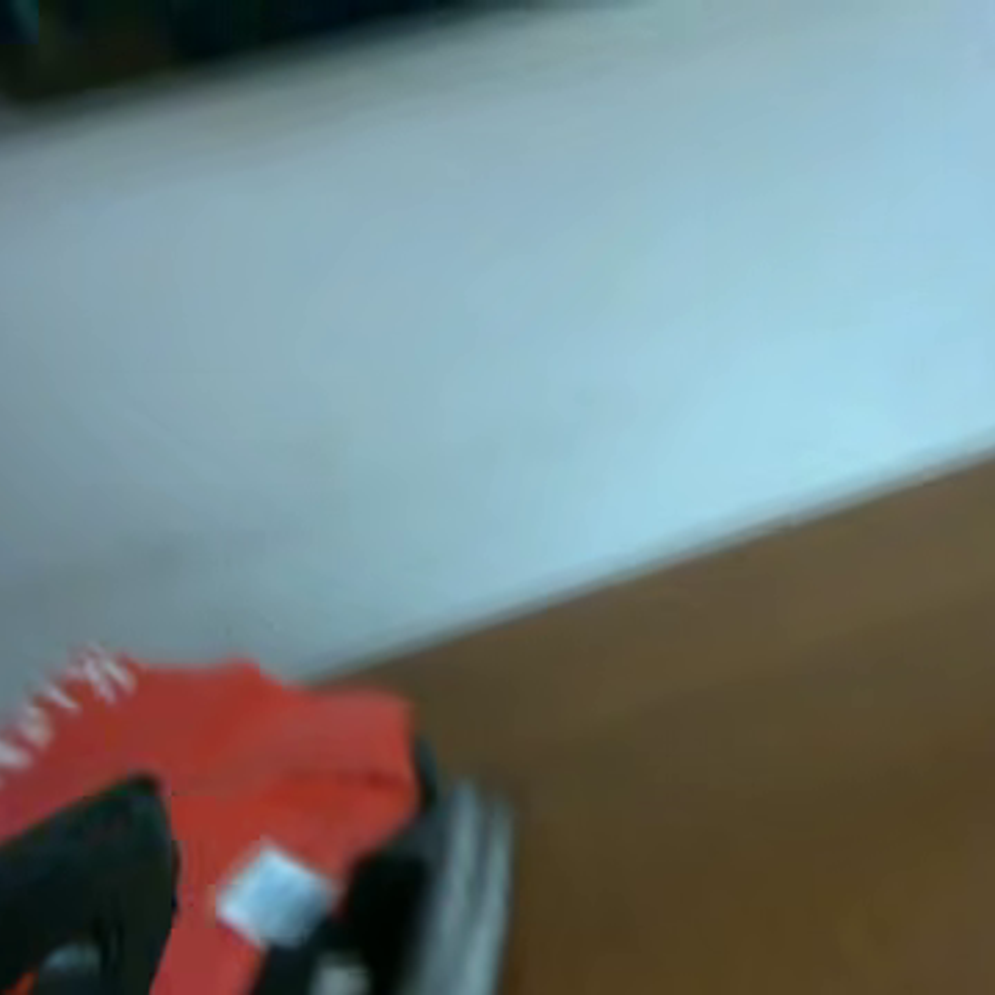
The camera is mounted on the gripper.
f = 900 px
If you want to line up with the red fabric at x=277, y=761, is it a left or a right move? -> left
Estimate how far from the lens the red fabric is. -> approx. 39.4 cm
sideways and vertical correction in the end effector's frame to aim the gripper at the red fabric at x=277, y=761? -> left 14.9 cm / down 20.5 cm
